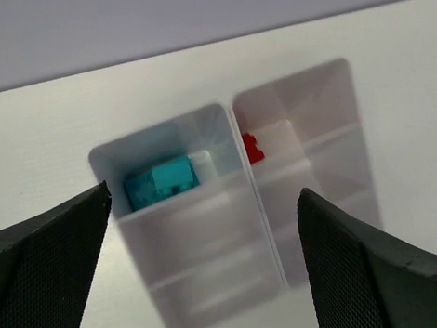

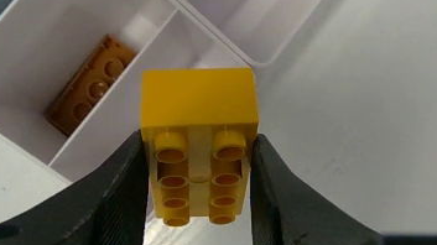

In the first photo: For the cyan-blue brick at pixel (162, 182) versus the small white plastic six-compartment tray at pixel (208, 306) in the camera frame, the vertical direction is up.
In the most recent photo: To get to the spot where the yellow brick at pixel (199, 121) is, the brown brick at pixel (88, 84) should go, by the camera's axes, 7.6 cm right, 1.0 cm down and 17.0 cm back.
